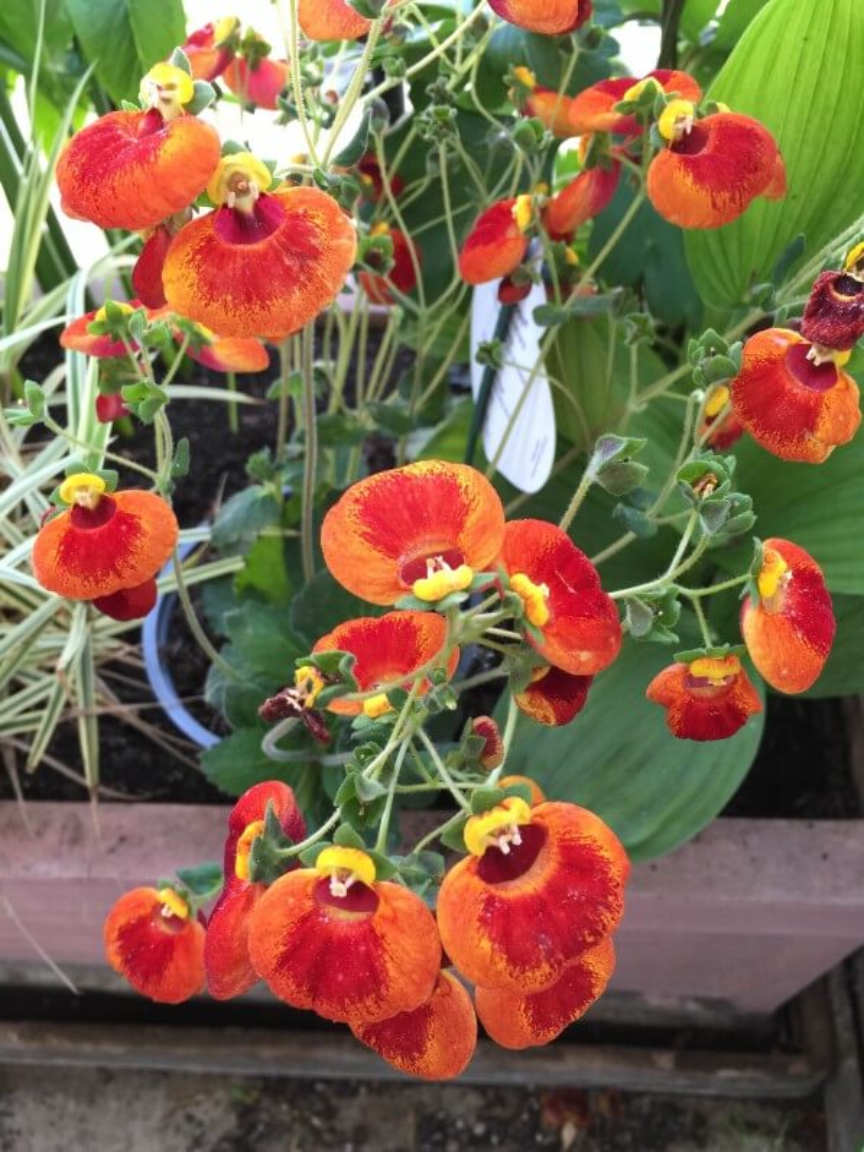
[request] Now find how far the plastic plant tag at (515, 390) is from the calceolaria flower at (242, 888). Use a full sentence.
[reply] The estimated distance from the plastic plant tag at (515, 390) to the calceolaria flower at (242, 888) is 17.8 centimetres.
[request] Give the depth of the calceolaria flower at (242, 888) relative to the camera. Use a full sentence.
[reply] The z-distance from the camera to the calceolaria flower at (242, 888) is 32.8 centimetres.
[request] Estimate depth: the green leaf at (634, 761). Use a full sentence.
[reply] The z-distance from the camera to the green leaf at (634, 761) is 46.8 centimetres.
